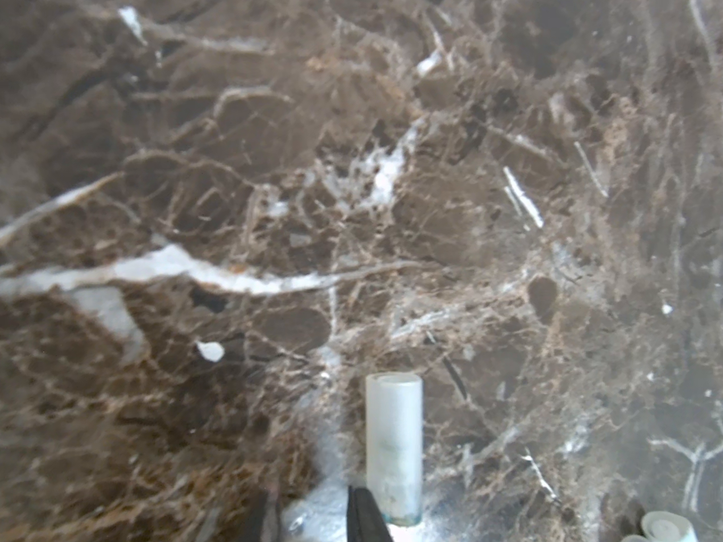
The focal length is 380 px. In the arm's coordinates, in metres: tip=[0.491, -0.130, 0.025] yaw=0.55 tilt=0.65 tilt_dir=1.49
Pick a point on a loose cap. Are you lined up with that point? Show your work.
Loose cap: at (395, 444)
Going straight down, the gripper lands at: (300, 495)
Offset right in the image ≈ 0.023 m
Offset up in the image ≈ 0.013 m
Image right, in the arm's axes = (cos(yaw), sin(yaw)) = (cos(0.55), sin(0.55)) = (0.853, 0.523)
Image up, in the arm's axes = (-sin(yaw), cos(yaw)) = (-0.523, 0.853)
Move = offset right × image right + offset up × image up = 0.023 × (0.853, 0.523) + 0.013 × (-0.523, 0.853) = (0.013, 0.023) m
Target = tip + move = (0.491, -0.130) + (0.013, 0.023) = (0.504, -0.107) m
Length of the move = √(0.013² + 0.023²) = 0.026 m
Lined up (within 0.02 m)? 0.026 ≥ 0.02, so no
